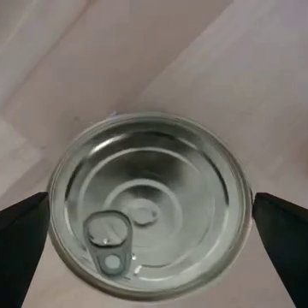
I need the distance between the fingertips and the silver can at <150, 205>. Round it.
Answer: 3 centimeters
